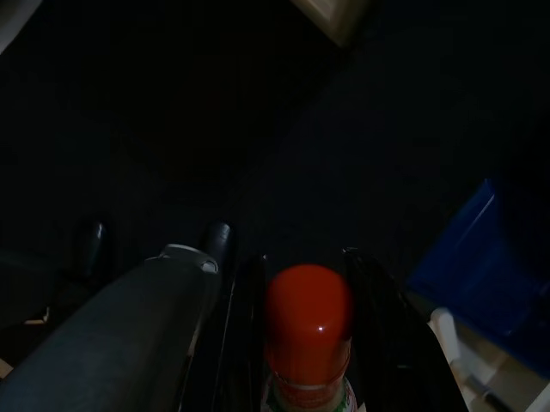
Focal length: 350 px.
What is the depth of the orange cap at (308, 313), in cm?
8.8
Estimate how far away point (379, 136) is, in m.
0.642
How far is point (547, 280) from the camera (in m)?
0.579
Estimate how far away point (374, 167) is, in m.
0.644
